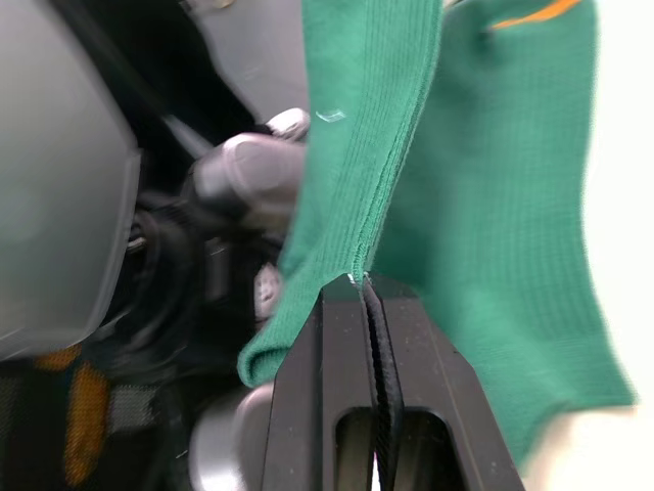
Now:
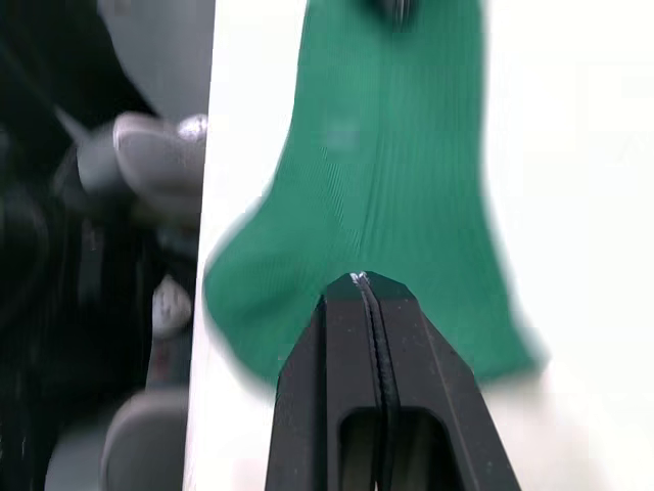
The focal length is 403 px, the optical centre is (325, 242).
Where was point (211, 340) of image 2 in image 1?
hidden
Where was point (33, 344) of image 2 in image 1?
[174, 342]
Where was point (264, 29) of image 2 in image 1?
hidden
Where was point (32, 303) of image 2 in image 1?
[172, 308]
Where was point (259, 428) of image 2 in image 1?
hidden
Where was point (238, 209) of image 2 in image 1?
hidden
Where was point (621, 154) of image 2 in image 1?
out of view
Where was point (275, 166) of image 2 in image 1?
hidden
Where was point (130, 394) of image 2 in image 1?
hidden
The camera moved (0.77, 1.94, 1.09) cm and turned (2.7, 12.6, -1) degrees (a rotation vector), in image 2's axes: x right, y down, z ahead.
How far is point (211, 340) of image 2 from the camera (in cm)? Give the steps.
In image 1: hidden, so can't triangulate
Depth ≈ 14.6 cm
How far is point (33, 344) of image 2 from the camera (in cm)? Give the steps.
In image 1: (174, 342)
Lens distortion: small
With the camera's turn undone = (174, 342) rotated by (-2.7, -12.6, 1) degrees = (57, 372)
Disparity in y = 372 − 344 = 28 px
Pixels from centre = 372 − 242 = 130 px
Depth = (focal length × move down − pixels from centre × move ahead) / disparity = (403 × 1.94 − 130 × 1.09) / 28 = (781.82 − 141.7) / 28 = 640.12 / 28 = 22.9 cm
